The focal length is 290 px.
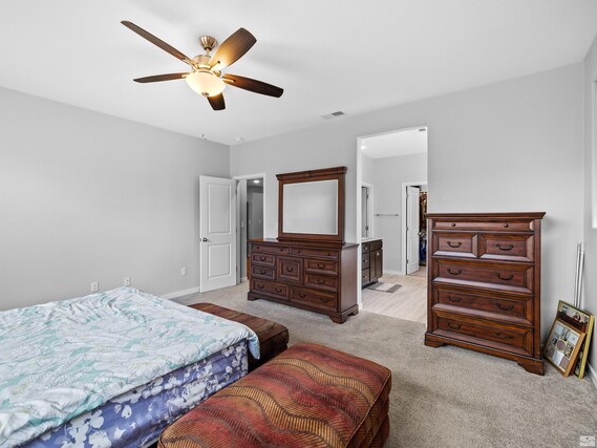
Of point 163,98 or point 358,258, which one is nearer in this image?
point 163,98

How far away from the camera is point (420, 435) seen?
5.68 ft

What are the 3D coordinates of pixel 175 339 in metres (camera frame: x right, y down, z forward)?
(-0.75, 0.70, 1.73)

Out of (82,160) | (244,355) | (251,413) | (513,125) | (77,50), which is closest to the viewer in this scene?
(251,413)

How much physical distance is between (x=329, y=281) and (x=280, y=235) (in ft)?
4.37

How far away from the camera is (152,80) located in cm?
226

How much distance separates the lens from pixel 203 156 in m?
5.02

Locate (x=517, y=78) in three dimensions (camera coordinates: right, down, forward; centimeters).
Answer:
(217, -145, 296)

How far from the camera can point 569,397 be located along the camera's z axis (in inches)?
83.8

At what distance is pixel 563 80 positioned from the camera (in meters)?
2.77

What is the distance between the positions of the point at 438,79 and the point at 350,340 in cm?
283

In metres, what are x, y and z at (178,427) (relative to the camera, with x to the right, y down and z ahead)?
(-0.51, 0.86, 1.20)

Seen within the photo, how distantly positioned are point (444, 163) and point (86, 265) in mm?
4589

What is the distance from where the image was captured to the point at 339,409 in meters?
1.32

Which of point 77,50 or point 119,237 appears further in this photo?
point 119,237

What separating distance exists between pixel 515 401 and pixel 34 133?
5.23 m

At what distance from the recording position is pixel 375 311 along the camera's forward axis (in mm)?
4093

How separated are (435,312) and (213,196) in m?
3.80

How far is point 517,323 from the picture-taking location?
2550mm

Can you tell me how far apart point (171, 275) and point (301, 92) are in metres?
3.37

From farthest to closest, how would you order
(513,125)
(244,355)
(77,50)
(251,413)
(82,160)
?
(82,160)
(513,125)
(77,50)
(244,355)
(251,413)

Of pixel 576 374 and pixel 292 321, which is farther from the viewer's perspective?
pixel 292 321

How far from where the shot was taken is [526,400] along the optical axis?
2.10m
